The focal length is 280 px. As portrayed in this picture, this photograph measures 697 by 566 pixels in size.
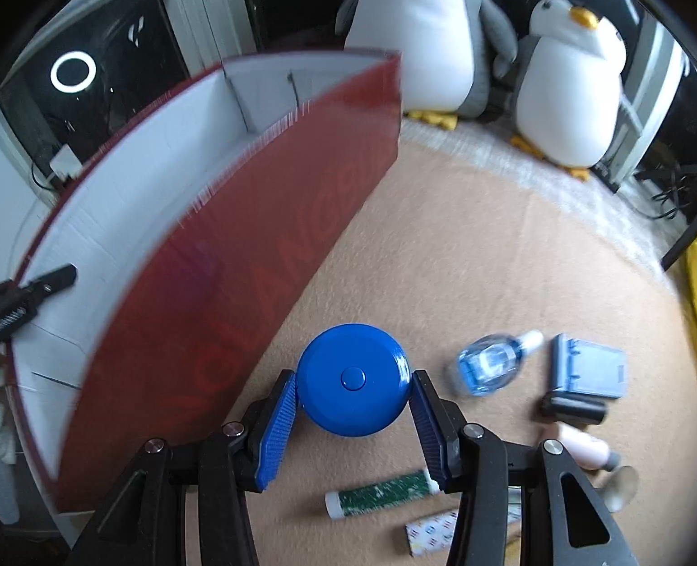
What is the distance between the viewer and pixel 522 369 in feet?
0.456

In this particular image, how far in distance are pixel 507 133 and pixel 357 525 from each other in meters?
0.398

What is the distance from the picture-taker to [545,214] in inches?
7.72

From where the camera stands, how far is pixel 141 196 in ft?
0.646

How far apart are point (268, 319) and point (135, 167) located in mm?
194

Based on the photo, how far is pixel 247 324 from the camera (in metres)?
0.127

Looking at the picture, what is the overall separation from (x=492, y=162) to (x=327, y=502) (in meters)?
0.301

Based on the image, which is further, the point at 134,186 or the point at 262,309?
the point at 134,186

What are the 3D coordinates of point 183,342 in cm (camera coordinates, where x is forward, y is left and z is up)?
(9.0, 6.2, -2.1)

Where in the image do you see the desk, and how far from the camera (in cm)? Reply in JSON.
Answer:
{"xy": [486, 261], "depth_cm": 17.6}

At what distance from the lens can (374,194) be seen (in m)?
0.212

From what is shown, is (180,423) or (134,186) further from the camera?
(134,186)

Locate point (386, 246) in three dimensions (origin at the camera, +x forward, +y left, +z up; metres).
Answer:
(0.187, -0.026, 0.025)

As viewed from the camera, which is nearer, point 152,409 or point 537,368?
point 152,409

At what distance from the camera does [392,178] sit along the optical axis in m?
0.221

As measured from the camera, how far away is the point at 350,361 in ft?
0.368

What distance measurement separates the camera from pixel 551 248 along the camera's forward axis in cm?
17.9

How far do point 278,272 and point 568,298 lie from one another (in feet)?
0.644
